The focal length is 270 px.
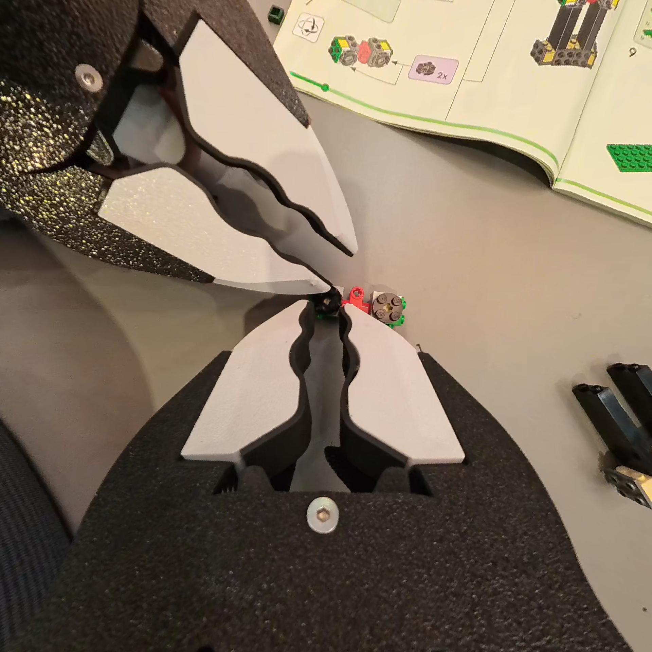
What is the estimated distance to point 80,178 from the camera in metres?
0.084

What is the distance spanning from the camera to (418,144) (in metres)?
0.168

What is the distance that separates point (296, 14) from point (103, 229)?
0.188 meters

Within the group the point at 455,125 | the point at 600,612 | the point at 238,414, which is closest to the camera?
the point at 600,612

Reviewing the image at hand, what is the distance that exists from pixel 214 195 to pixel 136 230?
0.087 m

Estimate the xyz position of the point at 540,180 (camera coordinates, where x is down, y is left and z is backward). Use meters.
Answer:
(-0.089, -0.131, -0.167)

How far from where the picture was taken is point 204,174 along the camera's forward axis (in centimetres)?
16.8

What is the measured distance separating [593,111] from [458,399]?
0.214 metres

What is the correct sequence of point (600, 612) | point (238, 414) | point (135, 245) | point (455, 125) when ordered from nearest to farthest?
point (600, 612)
point (238, 414)
point (135, 245)
point (455, 125)

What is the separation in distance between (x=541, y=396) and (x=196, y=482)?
18.8 centimetres

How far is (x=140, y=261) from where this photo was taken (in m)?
0.098

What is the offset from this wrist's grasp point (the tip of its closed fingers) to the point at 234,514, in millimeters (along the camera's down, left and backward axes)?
(43, 17, 94)

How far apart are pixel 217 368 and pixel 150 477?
0.113 feet

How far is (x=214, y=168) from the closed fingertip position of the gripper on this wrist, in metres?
0.113

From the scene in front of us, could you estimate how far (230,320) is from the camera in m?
0.165

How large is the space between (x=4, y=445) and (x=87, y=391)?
4.8 centimetres

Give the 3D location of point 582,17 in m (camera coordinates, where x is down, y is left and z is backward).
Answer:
(-0.172, -0.143, -0.153)

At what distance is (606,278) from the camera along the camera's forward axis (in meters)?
0.165

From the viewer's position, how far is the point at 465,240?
0.166m

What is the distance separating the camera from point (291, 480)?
0.161 meters

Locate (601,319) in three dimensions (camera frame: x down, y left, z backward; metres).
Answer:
(-0.004, -0.165, -0.164)

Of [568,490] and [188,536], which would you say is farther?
[568,490]

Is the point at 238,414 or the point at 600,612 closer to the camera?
the point at 600,612

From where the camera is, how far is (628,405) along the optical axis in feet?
0.531

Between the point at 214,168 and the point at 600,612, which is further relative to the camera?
the point at 214,168

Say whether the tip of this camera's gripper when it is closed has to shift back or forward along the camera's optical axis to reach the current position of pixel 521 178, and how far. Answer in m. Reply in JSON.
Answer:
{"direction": "forward", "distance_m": 0.024}

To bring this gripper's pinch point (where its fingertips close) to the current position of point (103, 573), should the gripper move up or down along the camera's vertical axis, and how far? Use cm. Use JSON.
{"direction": "down", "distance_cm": 5.0}
